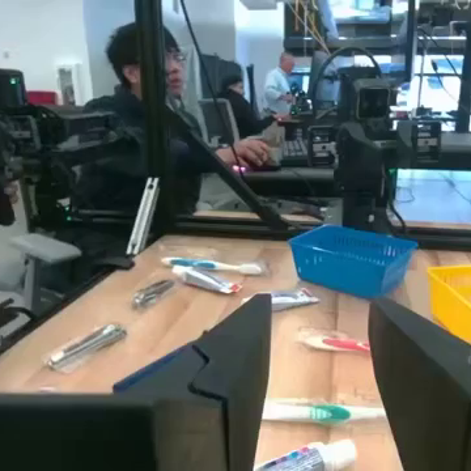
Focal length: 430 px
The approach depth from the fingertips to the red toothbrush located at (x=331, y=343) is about 28 centimetres.
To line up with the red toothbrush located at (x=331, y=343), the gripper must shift right.
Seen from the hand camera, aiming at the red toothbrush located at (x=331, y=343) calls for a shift down.
